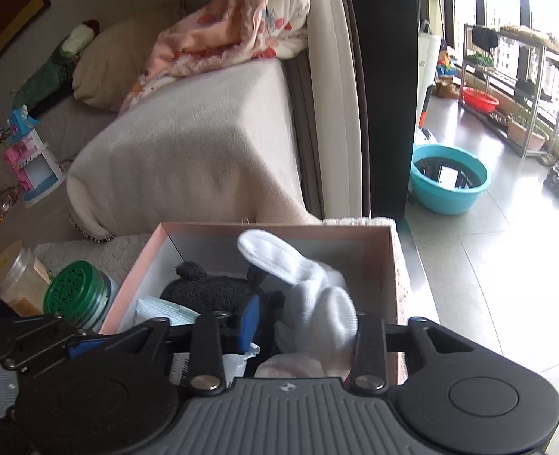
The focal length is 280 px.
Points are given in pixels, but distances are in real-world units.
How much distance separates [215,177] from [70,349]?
19.5cm

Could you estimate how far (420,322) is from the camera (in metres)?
0.084

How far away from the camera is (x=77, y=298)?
0.169 m

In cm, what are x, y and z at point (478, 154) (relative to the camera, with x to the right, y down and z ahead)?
(116.7, -44.0, 129.3)

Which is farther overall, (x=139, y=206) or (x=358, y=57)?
(x=358, y=57)

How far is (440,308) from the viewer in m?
0.730

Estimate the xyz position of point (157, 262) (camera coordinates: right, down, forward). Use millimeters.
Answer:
(-107, 30, 227)

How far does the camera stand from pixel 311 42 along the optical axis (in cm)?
43.4

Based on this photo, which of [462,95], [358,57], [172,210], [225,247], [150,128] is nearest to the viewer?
[225,247]

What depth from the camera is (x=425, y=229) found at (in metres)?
0.960

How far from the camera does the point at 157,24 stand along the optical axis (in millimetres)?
634

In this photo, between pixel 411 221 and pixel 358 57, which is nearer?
pixel 358 57

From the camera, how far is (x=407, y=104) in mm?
689

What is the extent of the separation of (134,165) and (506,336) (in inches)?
39.44

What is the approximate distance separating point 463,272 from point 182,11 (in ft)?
4.210

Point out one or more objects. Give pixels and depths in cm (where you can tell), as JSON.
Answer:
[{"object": "pink blanket", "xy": [228, 38], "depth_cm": 37.0}, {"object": "white sock", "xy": [314, 296]}, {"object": "beige sofa cover", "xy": [194, 158], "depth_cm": 24.9}, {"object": "box", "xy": [391, 266], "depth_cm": 17.1}, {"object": "teal basin", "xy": [448, 184]}]

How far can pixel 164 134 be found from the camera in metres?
0.244

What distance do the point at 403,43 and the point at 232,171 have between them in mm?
632
